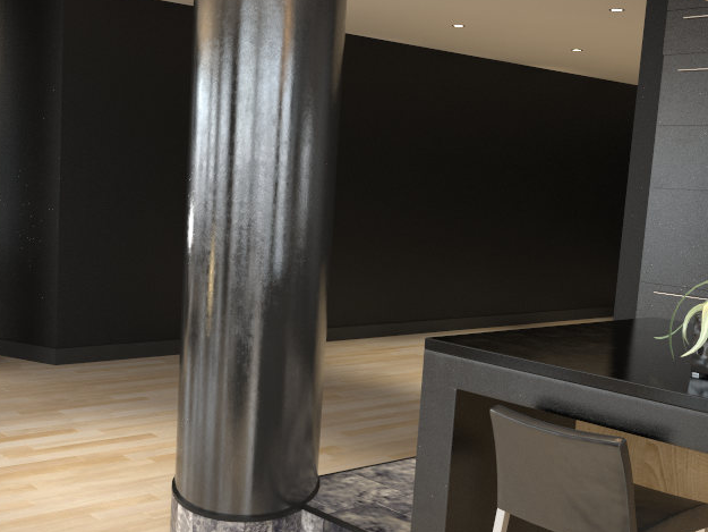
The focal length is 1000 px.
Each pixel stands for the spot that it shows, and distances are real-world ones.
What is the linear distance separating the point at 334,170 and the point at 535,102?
288 inches

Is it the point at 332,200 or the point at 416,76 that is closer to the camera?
the point at 332,200

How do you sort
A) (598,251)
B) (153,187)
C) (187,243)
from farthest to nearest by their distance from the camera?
(598,251), (153,187), (187,243)

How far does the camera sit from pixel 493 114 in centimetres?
1038

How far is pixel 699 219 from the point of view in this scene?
18.2 ft

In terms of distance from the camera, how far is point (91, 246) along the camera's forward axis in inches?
290

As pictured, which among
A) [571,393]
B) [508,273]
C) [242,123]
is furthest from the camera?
[508,273]

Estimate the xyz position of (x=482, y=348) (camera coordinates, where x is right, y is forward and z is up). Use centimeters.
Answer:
(34, 266, -22)

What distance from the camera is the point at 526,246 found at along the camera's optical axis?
36.1 feet

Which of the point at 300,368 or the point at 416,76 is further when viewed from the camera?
the point at 416,76

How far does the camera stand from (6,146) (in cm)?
734

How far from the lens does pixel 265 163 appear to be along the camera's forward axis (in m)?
3.56

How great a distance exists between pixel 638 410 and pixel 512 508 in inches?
16.7

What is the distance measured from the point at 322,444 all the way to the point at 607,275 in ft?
24.1

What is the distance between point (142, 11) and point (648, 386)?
6.04 m

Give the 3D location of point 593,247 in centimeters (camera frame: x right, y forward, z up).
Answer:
(276, 1188, 20)

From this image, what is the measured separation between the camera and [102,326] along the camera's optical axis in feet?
24.6

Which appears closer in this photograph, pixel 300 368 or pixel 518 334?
pixel 518 334

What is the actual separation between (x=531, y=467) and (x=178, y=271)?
581cm

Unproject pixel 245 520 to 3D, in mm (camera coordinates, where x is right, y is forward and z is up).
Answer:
(-403, 3654, -943)

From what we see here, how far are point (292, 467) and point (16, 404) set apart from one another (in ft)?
9.47

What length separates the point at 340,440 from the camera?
570 centimetres

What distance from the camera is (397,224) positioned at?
9.59m
